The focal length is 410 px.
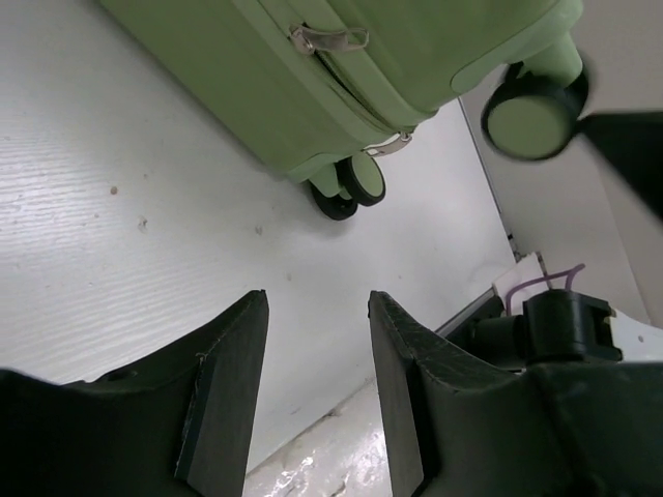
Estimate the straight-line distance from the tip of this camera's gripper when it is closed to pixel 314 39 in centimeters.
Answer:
15.3

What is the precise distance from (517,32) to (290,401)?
0.278 m

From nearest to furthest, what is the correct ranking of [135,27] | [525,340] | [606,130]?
[606,130] < [135,27] < [525,340]

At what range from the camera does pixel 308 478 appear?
30.3 cm

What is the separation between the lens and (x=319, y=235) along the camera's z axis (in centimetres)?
37.3

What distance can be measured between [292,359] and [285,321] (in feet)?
0.100

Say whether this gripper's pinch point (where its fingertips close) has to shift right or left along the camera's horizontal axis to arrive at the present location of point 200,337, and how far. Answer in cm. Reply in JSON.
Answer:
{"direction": "left", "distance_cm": 2.7}

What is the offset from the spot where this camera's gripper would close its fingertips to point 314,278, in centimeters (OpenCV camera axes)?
(-1.2, 0.5, 20.8)

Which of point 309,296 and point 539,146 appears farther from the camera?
point 309,296

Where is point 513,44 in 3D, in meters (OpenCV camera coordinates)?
(0.091, -0.107, 0.203)

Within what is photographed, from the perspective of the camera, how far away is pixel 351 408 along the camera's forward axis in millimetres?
348

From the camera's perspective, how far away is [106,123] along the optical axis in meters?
0.265

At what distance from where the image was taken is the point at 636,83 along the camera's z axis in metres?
0.600

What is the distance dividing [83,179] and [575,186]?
2.326 ft

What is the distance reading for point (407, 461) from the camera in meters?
0.077

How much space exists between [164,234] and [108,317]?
6.5cm

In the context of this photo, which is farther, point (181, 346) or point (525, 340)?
point (525, 340)

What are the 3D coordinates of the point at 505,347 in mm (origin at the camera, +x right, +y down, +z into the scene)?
(189, 103, 447)

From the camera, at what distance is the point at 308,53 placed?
0.754ft

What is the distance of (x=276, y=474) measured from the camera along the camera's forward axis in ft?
0.939

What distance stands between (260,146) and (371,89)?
0.365ft

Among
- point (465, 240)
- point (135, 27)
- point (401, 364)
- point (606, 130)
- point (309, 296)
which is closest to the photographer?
point (401, 364)

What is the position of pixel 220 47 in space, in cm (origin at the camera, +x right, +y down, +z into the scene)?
(-7.2, -13.1, 25.3)

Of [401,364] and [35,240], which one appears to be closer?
[401,364]

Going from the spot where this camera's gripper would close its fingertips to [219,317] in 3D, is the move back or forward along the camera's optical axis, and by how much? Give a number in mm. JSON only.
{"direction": "back", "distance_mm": 35}

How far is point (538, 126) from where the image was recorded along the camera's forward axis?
232 mm

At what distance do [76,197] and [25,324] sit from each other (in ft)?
0.256
